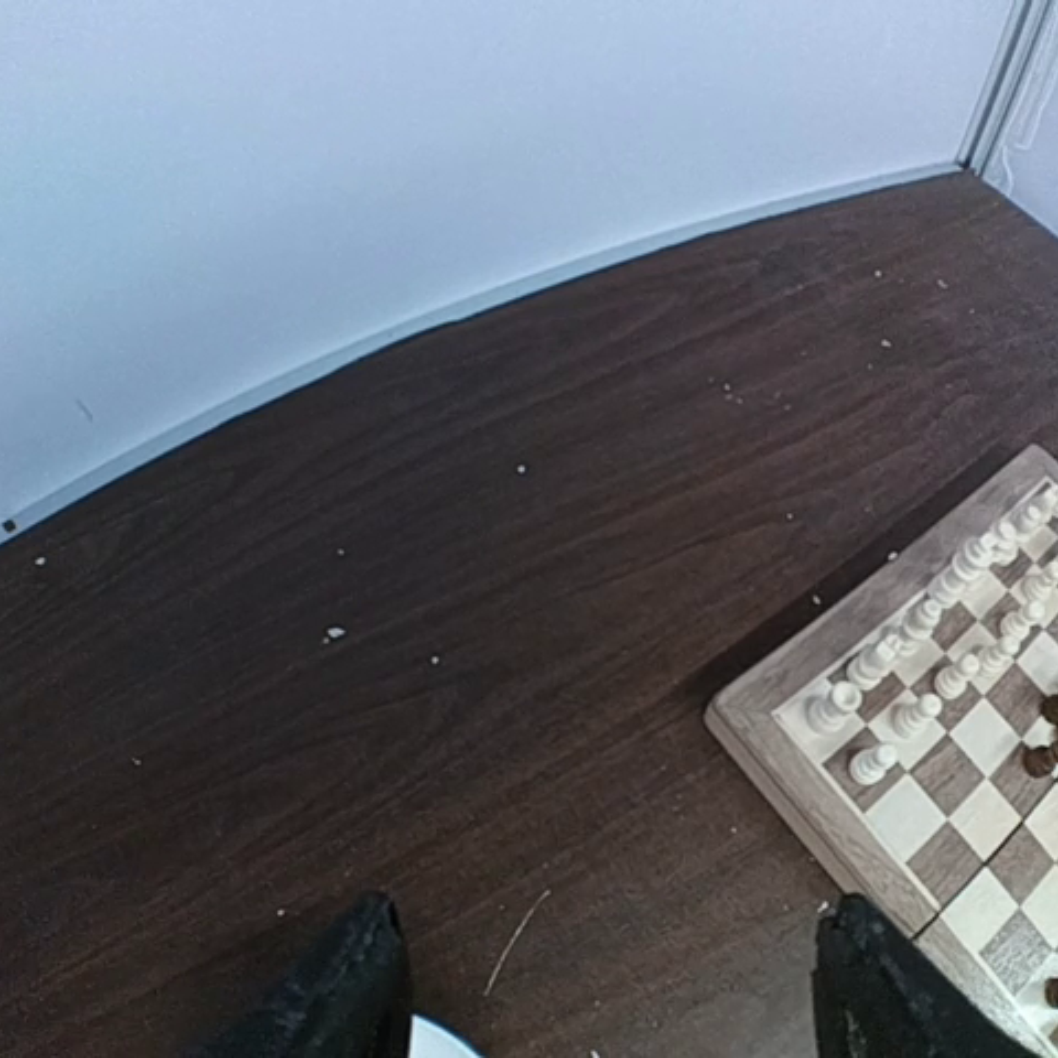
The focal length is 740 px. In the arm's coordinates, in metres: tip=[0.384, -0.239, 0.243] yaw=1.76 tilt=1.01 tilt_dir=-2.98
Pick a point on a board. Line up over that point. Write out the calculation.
Board: pixel (873, 591)
Where the gripper would land: (588, 968)
Offset right in the picture: about 0.142 m
Offset up in the picture: about 0.176 m
Picture right, in the arm's axes = (cos(yaw), sin(yaw)) = (cos(1.76), sin(1.76)) = (-0.188, 0.982)
Picture up, in the arm's axes = (-sin(yaw), cos(yaw)) = (-0.982, -0.188)
Move = offset right * picture right + offset up * picture up = 0.142 * (-0.188, 0.982) + 0.176 * (-0.982, -0.188) = (-0.200, 0.106) m
Goal = tip + move = (0.384, -0.239) + (-0.200, 0.106) = (0.184, -0.133) m
Distance to move = sqrt((-0.200)^2 + 0.106^2) = 0.226 m
Already lined up (within 0.02 m)? 0.226 >= 0.02, so no
